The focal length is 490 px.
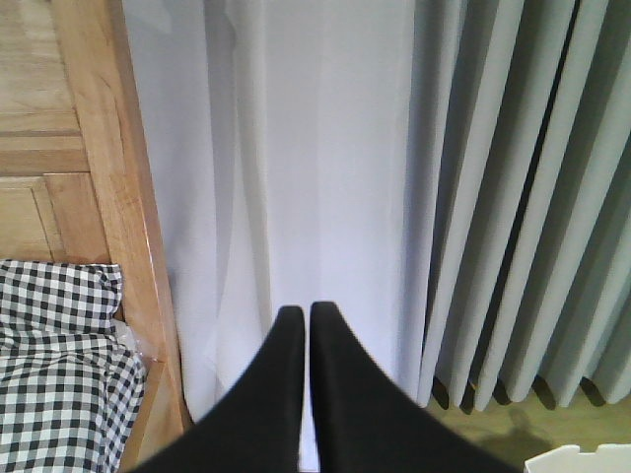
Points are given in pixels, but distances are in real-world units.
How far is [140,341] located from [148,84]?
409 millimetres

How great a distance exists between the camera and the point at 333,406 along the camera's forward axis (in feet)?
0.250

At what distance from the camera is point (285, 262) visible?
80.6 cm

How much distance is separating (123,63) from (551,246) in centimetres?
88.9

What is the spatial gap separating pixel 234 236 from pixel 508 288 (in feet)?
1.923

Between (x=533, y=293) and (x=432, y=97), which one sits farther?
(x=533, y=293)

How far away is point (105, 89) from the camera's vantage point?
611 mm

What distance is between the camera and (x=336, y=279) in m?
0.866

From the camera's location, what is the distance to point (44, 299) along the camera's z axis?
705 millimetres

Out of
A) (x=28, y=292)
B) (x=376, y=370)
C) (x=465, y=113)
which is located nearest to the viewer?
(x=376, y=370)

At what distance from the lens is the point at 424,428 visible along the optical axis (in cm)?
6.9

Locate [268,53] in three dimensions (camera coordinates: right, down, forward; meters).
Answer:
(-0.050, -0.223, 0.670)

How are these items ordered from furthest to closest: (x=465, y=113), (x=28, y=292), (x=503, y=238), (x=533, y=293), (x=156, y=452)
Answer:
(x=533, y=293) > (x=503, y=238) > (x=465, y=113) > (x=156, y=452) > (x=28, y=292)

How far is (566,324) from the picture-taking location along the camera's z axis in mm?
1166

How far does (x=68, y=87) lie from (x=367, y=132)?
1.382 ft

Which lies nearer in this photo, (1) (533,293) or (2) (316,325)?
(2) (316,325)

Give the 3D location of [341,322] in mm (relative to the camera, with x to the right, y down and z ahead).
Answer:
(8, 23, 104)

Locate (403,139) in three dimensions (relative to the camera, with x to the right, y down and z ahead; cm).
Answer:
(15.5, -12.0, 76.5)

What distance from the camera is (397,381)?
1.160m

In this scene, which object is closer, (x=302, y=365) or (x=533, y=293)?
(x=302, y=365)

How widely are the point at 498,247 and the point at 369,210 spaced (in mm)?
339

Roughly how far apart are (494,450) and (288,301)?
27.43 inches

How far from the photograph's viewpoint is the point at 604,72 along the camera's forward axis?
85.7cm
